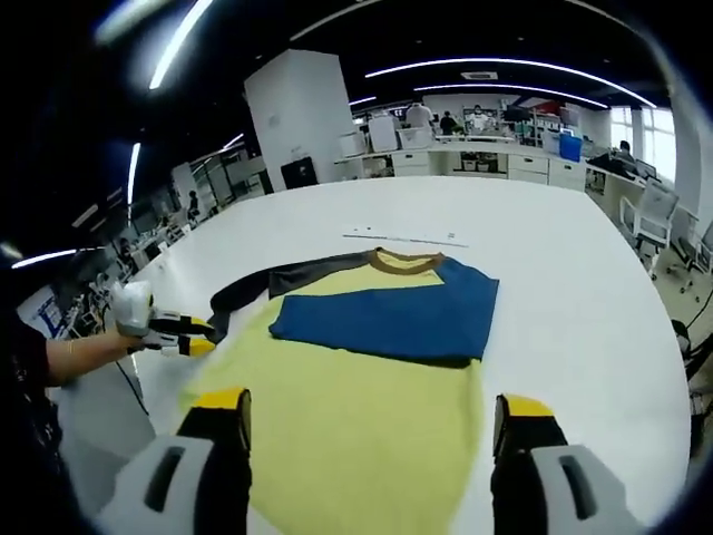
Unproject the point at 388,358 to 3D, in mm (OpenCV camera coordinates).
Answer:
(22, 81, 255)

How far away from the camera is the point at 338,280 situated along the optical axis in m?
0.40

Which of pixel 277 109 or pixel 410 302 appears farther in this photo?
pixel 277 109

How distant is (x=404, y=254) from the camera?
42.9 cm

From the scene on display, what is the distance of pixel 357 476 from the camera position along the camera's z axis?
15.4 centimetres

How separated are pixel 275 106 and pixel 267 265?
2974 millimetres

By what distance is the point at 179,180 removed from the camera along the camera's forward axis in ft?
13.31

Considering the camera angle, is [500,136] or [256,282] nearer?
[256,282]

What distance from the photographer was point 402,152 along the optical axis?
2024 millimetres

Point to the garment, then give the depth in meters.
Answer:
(367, 412), 0.206 meters

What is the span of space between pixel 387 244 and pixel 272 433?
0.39 metres

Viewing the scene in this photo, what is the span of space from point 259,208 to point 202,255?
1.604ft

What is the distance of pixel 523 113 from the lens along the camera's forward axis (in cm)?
343.4

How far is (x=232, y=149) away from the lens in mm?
4736

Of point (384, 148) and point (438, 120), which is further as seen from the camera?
point (438, 120)

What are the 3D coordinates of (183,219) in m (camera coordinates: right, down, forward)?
(-4.170, -1.509, 3.923)

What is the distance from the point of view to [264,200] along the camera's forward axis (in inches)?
53.51

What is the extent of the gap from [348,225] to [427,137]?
1994mm
